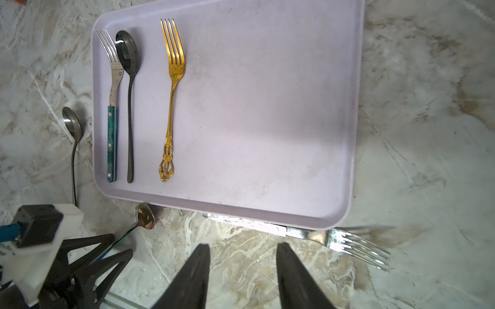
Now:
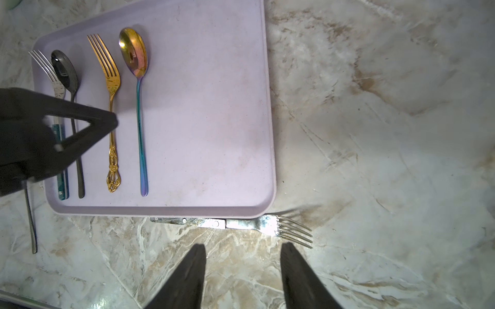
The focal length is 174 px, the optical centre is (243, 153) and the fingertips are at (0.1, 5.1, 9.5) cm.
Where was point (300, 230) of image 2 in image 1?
[368, 249]
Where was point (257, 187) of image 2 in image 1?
[325, 199]
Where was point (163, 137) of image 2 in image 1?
[225, 133]
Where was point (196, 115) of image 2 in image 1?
[265, 116]
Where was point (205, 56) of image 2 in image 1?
[283, 54]
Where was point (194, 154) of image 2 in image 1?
[258, 156]
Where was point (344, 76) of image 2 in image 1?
[443, 95]
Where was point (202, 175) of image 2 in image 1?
[264, 178]
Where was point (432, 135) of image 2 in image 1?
out of view
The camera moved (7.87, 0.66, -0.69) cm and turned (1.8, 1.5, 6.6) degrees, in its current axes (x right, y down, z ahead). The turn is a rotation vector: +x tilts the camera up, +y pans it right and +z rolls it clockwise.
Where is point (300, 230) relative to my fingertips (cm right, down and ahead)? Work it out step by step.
In image 1: (368, 249)
Lens distortion: small
Without the rotation = (368, 249) rotated by (-1.8, -1.5, -6.6) degrees = (374, 239)
Parallax in x = 374 - 300 = 74 px
Pixels from centre = 374 - 243 = 131 px
Depth = (focal length · move right - pixels from centre · move ahead) / parallax = (174 · 7.87 - 131 · (-0.69)) / 74 = (1369.38 - (-90.39)) / 74 = 1459.77 / 74 = 19.7 cm
Right of the camera ≈ 6.4 cm
Down from the camera ≈ 8.2 cm
Offset = (right, down, depth) - fingertips = (6.4, 8.2, 19.7) - (0.1, 5.1, 9.5) = (6.3, 3.1, 10.2) cm
Would the fingertips close on that exact spot? no
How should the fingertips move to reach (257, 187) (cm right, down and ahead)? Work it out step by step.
In image 1: (325, 199)
Lens distortion: small
Without the rotation = (325, 199) rotated by (-1.8, -1.5, -6.6) degrees = (325, 195)
Parallax in x = 325 - 257 = 68 px
Pixels from centre = 325 - 243 = 82 px
Depth = (focal length · move right - pixels from centre · move ahead) / parallax = (174 · 7.87 - 82 · (-0.69)) / 68 = (1369.38 - (-56.58)) / 68 = 1425.96 / 68 = 21.0 cm
Right of the camera ≈ 1.7 cm
Down from the camera ≈ 3.8 cm
Offset = (right, down, depth) - fingertips = (1.7, 3.8, 21.0) - (0.1, 5.1, 9.5) = (1.6, -1.3, 11.5) cm
Would the fingertips close on that exact spot? no
